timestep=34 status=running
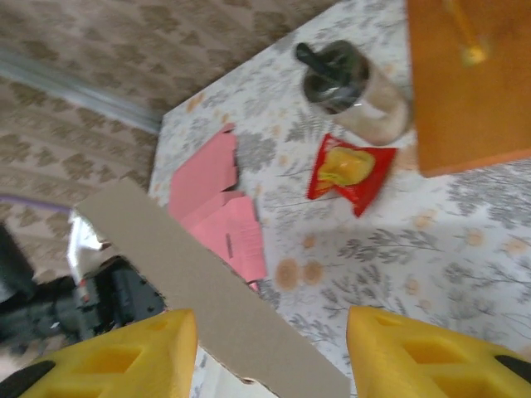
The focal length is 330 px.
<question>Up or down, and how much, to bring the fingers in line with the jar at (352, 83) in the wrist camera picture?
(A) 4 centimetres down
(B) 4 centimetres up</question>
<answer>B</answer>
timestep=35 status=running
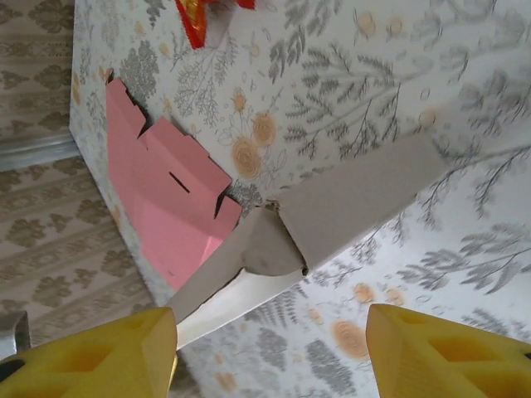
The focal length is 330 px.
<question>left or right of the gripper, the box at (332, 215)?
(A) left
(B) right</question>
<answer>B</answer>
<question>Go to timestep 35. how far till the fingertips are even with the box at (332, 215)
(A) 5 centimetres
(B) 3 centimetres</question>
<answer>B</answer>
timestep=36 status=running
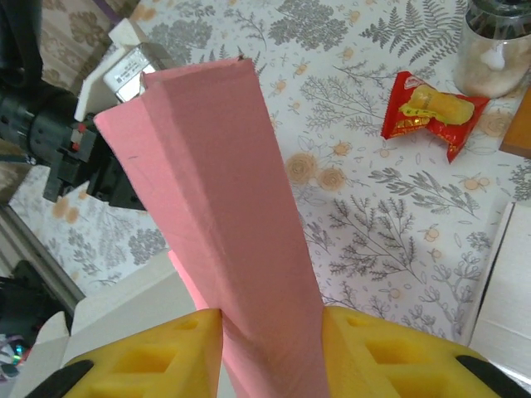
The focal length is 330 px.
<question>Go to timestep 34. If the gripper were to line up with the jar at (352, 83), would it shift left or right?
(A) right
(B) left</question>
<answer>A</answer>
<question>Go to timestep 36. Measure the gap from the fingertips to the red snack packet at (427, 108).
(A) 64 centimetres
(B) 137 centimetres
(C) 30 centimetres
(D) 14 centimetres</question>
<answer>C</answer>
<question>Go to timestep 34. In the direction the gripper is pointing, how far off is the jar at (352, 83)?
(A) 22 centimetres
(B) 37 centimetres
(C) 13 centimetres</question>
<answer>A</answer>
